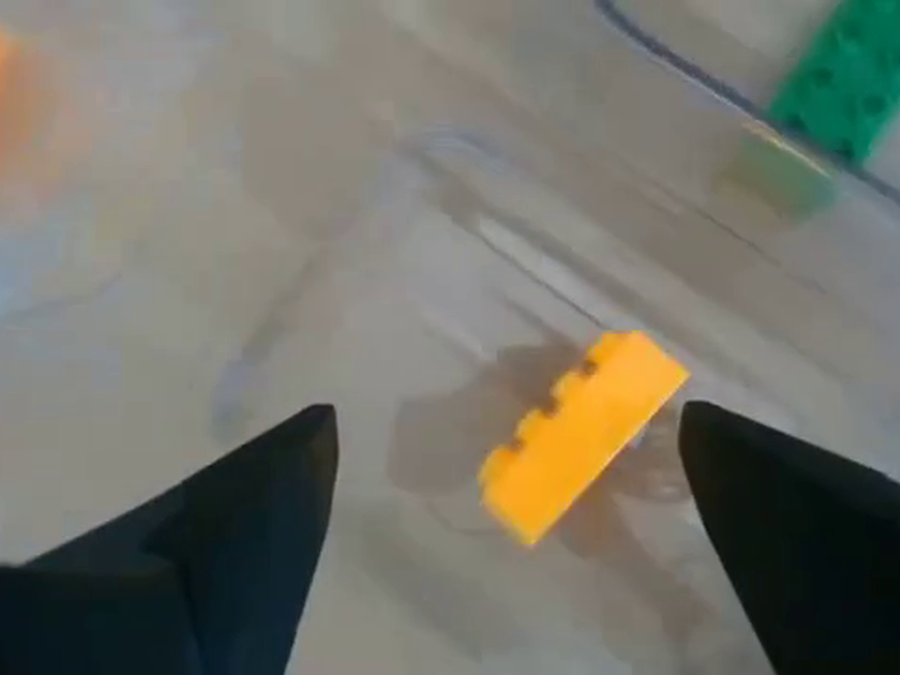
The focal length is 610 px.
Operator: Pick the item nearer the photo's right edge: the yellow-orange block seen at (582, 435) or the green block seen at (867, 75)?
a: the green block
b: the yellow-orange block
Robot: a
Operator: Suppose the green block seen at (867, 75) stays put and the yellow-orange block seen at (582, 435) gets nudged away from it. Seen from the camera, does the yellow-orange block seen at (582, 435) slide left or right?
a: right
b: left
Robot: b
